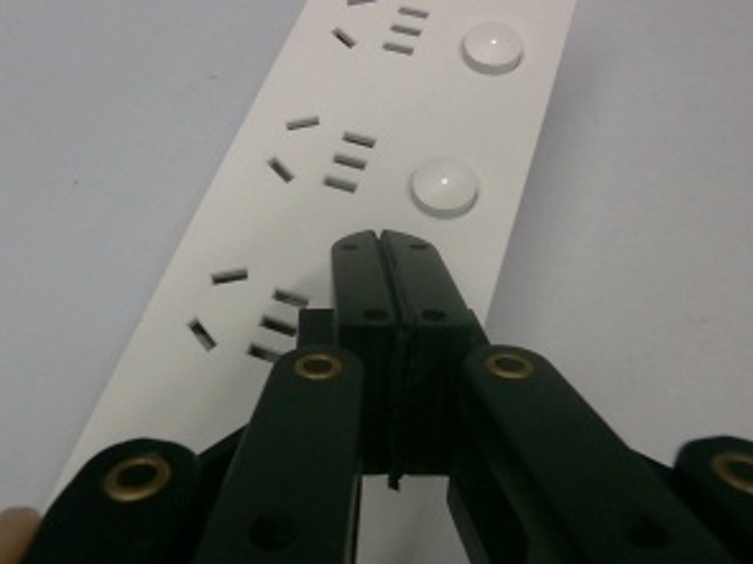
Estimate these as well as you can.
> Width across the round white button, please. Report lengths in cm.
approx. 1.4 centimetres
